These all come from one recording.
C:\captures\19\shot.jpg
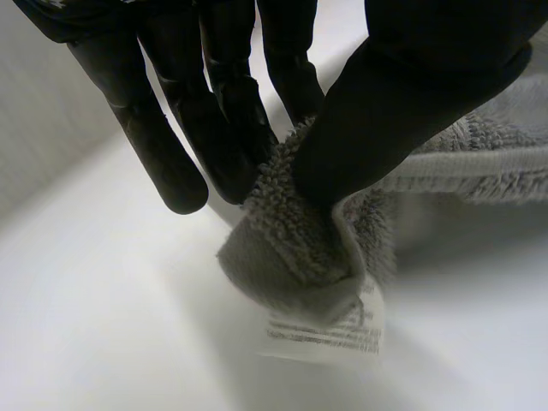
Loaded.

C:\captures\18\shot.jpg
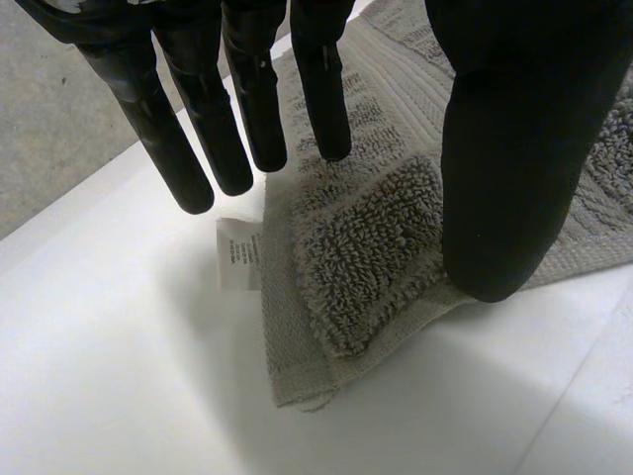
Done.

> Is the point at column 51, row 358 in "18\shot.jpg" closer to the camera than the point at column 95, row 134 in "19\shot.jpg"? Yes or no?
Yes.
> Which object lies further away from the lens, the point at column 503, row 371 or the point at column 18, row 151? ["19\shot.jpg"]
The point at column 18, row 151.
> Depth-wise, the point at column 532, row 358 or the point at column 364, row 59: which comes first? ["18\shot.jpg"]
The point at column 532, row 358.
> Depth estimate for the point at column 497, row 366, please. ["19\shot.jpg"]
0.146 m.
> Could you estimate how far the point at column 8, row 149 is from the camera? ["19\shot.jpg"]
0.510 m.
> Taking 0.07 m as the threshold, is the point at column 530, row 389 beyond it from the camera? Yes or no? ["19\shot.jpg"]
Yes.
